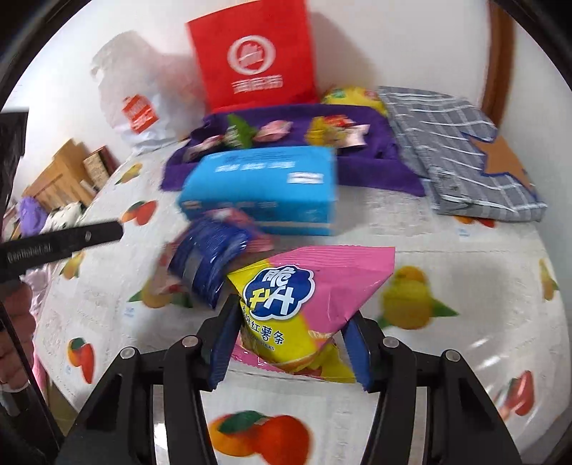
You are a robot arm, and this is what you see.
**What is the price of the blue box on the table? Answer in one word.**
Unknown

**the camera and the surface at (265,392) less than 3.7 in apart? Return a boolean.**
false

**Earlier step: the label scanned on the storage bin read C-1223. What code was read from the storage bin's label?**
The storage bin's label read C-1223.

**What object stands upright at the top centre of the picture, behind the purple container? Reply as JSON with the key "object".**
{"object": "red bag with a white logo"}

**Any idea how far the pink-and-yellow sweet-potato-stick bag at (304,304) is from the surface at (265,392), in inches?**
4.1

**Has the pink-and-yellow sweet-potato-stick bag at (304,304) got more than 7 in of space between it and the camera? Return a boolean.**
false

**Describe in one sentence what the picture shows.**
A black gripper holds a pink and yellow snack bag above a table with a fruit-patterned cover, where other packages, a blue box, a purple container of snacks and bags are laid out.

